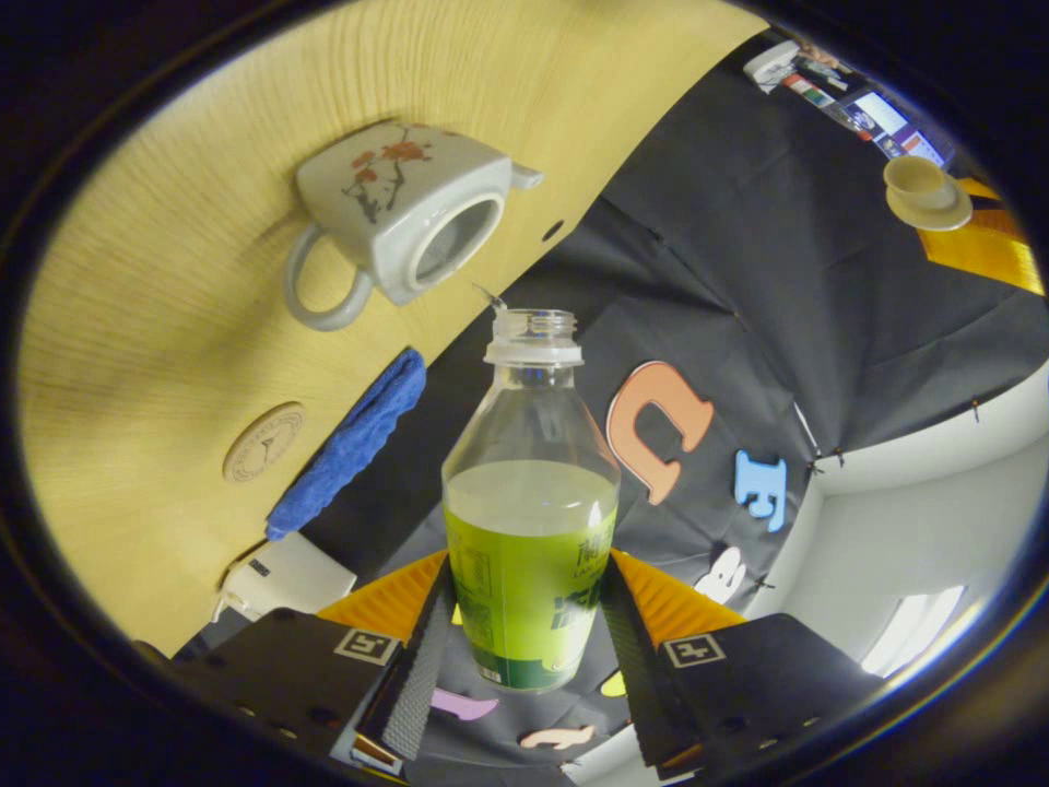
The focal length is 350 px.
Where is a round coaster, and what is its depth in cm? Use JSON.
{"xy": [258, 449], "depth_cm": 23.2}
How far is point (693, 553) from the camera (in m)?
0.854
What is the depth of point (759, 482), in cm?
99.4
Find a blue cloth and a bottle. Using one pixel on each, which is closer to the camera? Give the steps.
Blue cloth: pixel (345, 455), depth ≈ 43.4 cm
Bottle: pixel (530, 471), depth ≈ 10.1 cm
Depths: 10.1 < 43.4
Closer: bottle
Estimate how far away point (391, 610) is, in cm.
8.3
